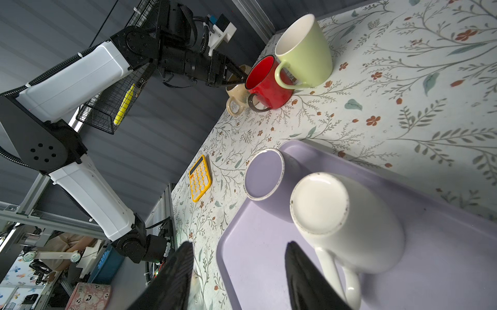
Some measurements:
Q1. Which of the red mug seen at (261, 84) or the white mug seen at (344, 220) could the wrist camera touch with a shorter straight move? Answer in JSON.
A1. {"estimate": "the white mug"}

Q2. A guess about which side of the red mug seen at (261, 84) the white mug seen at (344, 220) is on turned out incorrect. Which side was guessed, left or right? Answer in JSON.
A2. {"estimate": "left"}

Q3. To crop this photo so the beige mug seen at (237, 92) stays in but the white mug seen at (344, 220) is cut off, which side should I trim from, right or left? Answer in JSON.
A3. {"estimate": "right"}

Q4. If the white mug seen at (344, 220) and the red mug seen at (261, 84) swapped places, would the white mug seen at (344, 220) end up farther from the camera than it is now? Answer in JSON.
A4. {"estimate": "yes"}

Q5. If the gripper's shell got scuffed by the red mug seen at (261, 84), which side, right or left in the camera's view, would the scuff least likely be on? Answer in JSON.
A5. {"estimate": "left"}

